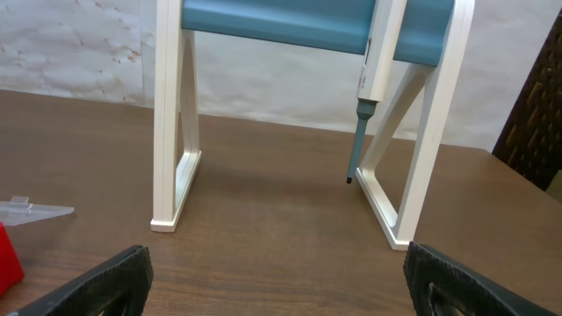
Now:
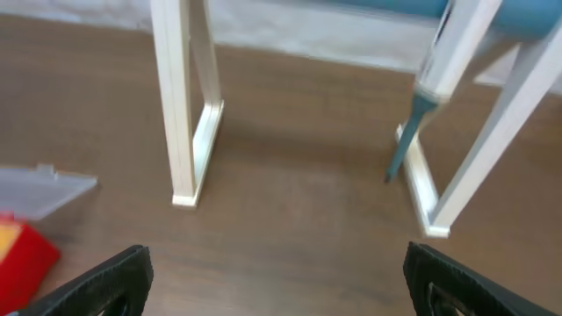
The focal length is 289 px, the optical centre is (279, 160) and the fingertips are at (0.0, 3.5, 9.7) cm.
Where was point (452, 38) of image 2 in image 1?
[375, 56]
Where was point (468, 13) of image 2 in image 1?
[381, 37]
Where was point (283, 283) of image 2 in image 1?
[262, 295]
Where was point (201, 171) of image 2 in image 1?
[180, 201]
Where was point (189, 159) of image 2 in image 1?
[172, 183]
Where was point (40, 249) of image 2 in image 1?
[7, 263]
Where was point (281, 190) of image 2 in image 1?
[256, 216]
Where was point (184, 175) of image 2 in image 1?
[166, 198]
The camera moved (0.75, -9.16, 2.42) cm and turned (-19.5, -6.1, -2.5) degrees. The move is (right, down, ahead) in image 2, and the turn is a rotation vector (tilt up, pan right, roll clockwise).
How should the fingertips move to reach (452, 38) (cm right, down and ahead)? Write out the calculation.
In image 1: (375, 56)
Lens distortion: small
Corrected for the turn = (375, 56) rotated by (19.5, 6.1, 2.5) degrees = (445, -79)
Parallax in y = -79 - 38 = -117 px
Pixels from centre = -79 - 160 = -239 px
Depth = (focal length · move down - pixels from centre · move ahead) / parallax = (289 · (-9.16) - (-239) · 2.42) / (-117) = (-2647.24 - (-578.38)) / (-117) = -2068.86 / (-117) = 17.7 cm
Right of the camera ≈ 10.7 cm
Down from the camera ≈ -7.6 cm
Offset = (right, down, depth) - fingertips = (10.7, -7.6, 17.7) - (0.0, 3.5, 9.7) = (10.7, -11.1, 8.0) cm
Would the fingertips close on that exact spot? no
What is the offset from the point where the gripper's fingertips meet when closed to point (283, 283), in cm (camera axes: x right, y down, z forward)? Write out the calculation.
In image 1: (262, 295)
Lens distortion: small
Corrected for the turn = (262, 295) rotated by (19.5, 6.1, 2.5) degrees = (290, 188)
Parallax in y = 188 - 283 = -95 px
Pixels from centre = 188 - 160 = 28 px
Depth = (focal length · move down - pixels from centre · move ahead) / parallax = (289 · (-9.16) - 28 · 2.42) / (-95) = (-2647.24 - 67.76) / (-95) = -2715 / (-95) = 28.6 cm
Right of the camera = (x - centre x) · depth / focal length = (283 - 279) · 28.6 / 289 = 0.4 cm
Down from the camera = (y - centre y) · depth / focal length = (283 - 160) · 28.6 / 289 = 12.2 cm
Offset = (right, down, depth) - fingertips = (0.4, 12.2, 28.6) - (0.0, 3.5, 9.7) = (0.4, 8.7, 18.9) cm
Would the fingertips close on that exact spot? no
